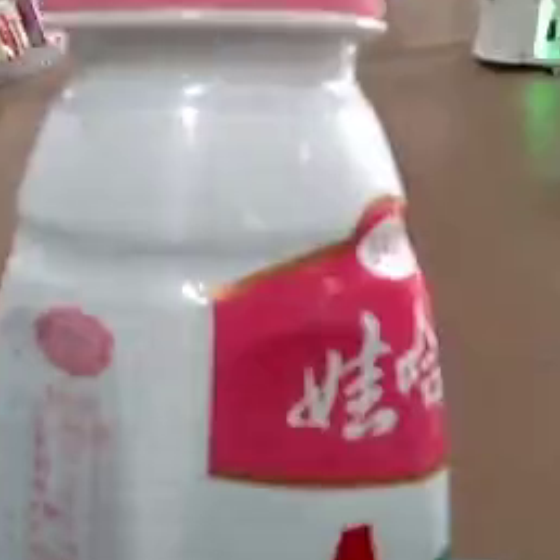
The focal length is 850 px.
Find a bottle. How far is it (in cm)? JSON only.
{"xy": [211, 487], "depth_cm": 8.5}
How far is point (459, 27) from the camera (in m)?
1.365
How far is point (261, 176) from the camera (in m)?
0.086
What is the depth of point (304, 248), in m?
0.086
